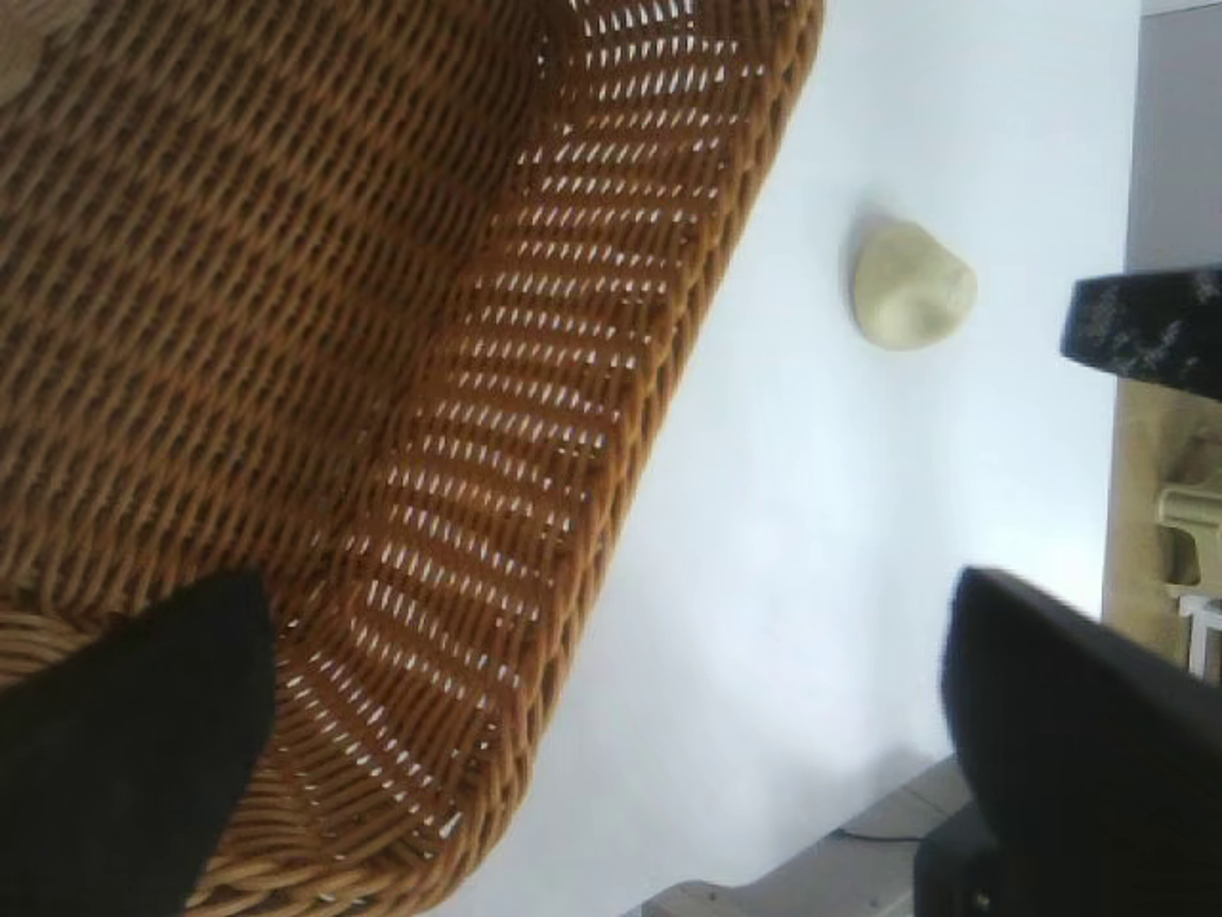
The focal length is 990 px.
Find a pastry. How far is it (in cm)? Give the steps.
Location: (913, 287)
Edge pixels: (860, 255), (954, 330)
Size in pixels = sqrt((954 - 860)^2 + (330 - 255)^2) = 120 px
Real size: about 5.5 cm
Depth = focal length * real size / size in pixels = 990 * 5.5 / 120 = 45.4 cm
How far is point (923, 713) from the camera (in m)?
0.545
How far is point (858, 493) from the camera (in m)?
0.476
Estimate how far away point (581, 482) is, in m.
0.248
